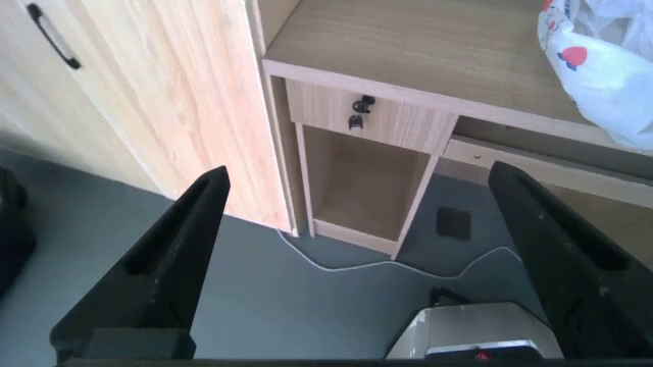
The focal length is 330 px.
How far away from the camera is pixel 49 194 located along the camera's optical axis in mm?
1187

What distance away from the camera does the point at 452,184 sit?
1.22 metres

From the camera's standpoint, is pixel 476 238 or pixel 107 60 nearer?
pixel 107 60

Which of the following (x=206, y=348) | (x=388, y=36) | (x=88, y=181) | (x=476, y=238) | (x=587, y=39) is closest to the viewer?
(x=587, y=39)

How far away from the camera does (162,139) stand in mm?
799

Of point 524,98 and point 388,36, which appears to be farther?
point 388,36

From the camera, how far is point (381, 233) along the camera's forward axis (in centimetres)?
96.9

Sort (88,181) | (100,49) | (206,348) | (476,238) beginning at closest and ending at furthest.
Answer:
(100,49)
(206,348)
(476,238)
(88,181)

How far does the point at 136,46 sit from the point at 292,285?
73.3 centimetres

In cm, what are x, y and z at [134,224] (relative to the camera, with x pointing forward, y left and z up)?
(112.6, 63.8, -10.8)

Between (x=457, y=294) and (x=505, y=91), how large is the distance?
704mm

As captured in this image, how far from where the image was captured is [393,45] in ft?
1.79

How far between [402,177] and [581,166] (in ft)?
1.83

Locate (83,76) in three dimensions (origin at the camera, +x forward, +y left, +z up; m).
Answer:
(0.695, 0.501, 0.241)

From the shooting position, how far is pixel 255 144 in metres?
0.71

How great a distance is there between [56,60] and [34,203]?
2.433ft

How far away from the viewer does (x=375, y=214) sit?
1004mm

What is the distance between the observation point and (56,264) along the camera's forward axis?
105.1cm

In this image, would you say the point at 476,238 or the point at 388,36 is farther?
the point at 476,238

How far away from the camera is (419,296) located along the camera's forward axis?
1006 millimetres

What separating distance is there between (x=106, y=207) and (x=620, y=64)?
1.36m

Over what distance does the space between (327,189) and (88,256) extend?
0.79 metres

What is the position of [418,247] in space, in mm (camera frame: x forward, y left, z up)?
(1089, -304, -178)
